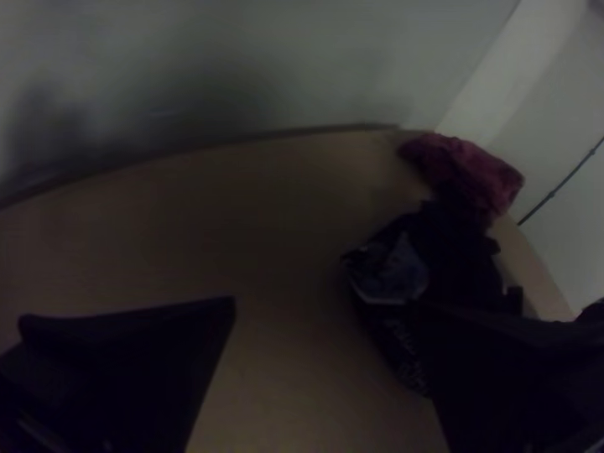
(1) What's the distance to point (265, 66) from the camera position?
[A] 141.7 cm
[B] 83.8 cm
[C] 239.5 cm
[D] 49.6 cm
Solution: D
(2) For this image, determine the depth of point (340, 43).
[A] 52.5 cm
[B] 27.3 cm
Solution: A
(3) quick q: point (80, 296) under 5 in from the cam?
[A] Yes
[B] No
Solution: B
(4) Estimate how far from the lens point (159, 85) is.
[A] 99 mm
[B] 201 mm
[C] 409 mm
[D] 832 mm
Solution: C
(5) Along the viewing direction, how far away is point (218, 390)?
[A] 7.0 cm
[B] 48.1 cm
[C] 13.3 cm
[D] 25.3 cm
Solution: D
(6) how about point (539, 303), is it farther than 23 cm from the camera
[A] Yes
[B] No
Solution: A
